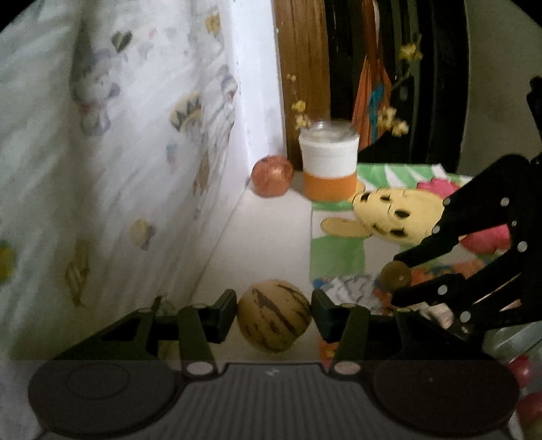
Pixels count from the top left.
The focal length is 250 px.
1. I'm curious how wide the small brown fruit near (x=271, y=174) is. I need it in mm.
Somewhere near 64 millimeters.
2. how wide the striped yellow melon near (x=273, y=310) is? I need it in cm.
About 4.6 centimeters.
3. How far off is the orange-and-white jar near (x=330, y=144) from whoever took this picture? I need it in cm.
Roughly 31.0 centimeters.
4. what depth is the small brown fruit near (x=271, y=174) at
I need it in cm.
That's 36.3 centimeters.
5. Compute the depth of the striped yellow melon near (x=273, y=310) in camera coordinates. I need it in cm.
Around 15.1 centimeters.
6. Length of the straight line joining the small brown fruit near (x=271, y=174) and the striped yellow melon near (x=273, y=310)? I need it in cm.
My estimate is 25.1 centimeters.
